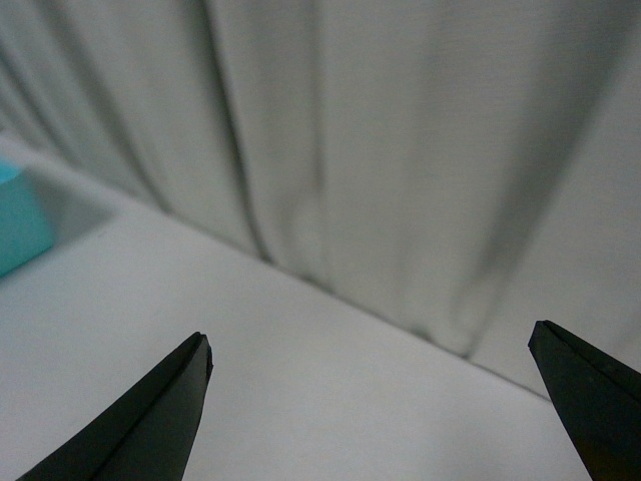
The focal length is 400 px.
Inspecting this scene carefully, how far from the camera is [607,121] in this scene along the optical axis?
168mm

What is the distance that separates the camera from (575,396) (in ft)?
0.28

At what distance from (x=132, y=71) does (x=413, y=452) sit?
39.3 cm

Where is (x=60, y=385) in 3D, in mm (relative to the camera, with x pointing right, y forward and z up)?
(-242, 368, -130)

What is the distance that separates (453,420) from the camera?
33.1 centimetres

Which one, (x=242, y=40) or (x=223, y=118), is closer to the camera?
(x=242, y=40)

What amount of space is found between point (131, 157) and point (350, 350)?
0.33m

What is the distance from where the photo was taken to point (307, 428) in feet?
1.08

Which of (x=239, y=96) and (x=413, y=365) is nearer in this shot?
(x=239, y=96)

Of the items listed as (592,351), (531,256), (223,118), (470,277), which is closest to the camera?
(592,351)

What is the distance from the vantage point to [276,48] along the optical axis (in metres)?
0.26

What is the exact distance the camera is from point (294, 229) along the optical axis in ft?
1.24

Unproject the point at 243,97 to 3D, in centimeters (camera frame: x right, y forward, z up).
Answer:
(-5.6, 28.9, 10.7)

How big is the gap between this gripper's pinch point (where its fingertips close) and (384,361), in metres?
0.29

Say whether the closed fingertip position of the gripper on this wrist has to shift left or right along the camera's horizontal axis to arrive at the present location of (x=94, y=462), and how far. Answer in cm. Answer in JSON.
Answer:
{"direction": "left", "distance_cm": 4.4}

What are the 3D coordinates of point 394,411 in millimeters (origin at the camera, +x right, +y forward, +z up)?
(62, 338, -141)

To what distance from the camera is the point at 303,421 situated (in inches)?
13.17

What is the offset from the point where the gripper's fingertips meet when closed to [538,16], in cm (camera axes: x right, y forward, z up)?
(8.4, 6.6, 11.9)

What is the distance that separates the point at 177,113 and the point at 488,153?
10.10 inches

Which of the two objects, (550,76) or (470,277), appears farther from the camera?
(470,277)

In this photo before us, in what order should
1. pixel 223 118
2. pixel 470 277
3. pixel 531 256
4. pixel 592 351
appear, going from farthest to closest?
pixel 223 118 > pixel 470 277 > pixel 531 256 > pixel 592 351

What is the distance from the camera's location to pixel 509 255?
0.25 meters

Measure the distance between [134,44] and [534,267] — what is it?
33.3cm

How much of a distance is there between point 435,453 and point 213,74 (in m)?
0.34

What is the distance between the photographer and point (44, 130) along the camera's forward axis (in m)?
0.58

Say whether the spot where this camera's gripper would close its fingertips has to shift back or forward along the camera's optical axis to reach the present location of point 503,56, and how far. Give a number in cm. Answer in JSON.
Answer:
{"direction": "forward", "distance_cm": 8.3}

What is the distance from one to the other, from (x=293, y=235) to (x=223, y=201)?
86 millimetres
